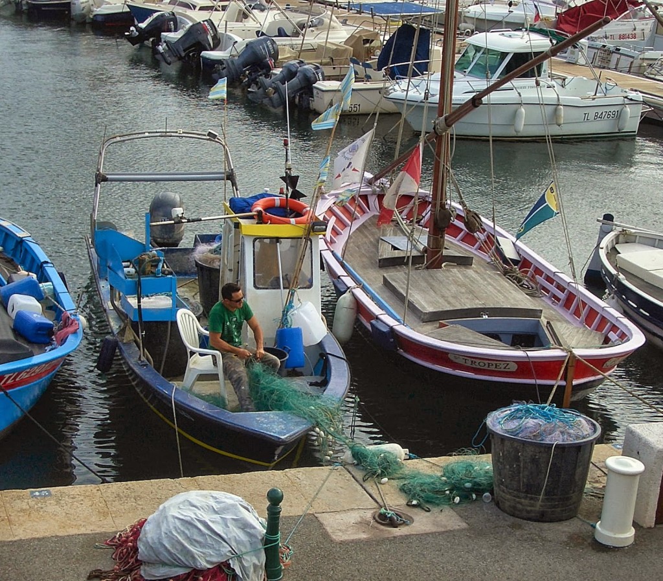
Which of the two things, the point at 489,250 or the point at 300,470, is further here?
the point at 489,250

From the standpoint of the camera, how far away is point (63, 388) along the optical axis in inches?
511

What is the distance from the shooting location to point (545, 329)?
515 inches

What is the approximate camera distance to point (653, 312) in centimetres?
1470

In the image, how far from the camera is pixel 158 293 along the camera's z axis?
11.8m

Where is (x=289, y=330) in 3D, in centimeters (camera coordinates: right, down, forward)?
(-49, 46, 1114)

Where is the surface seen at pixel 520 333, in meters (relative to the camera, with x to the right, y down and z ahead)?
(2.63, 0.59, 13.38)

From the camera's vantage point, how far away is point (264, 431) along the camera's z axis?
9461 millimetres

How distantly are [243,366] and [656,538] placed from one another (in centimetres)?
481

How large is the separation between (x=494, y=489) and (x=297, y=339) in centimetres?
398

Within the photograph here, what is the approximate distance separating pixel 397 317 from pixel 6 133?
700 inches

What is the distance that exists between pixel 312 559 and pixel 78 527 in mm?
1744

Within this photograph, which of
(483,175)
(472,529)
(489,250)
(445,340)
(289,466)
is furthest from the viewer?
(483,175)

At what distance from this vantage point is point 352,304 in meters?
13.8

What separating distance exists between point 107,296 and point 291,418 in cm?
491

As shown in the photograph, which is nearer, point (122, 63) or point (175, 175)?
point (175, 175)

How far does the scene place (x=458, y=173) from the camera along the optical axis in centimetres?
2606

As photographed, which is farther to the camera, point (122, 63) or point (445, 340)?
point (122, 63)

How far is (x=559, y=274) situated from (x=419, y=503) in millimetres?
7441

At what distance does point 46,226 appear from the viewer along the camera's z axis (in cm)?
1981

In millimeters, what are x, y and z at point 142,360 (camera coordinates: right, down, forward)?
(-2230, 826, 11375)

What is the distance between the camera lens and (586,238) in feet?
68.5

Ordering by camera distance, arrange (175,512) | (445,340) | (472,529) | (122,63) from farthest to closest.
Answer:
1. (122,63)
2. (445,340)
3. (472,529)
4. (175,512)
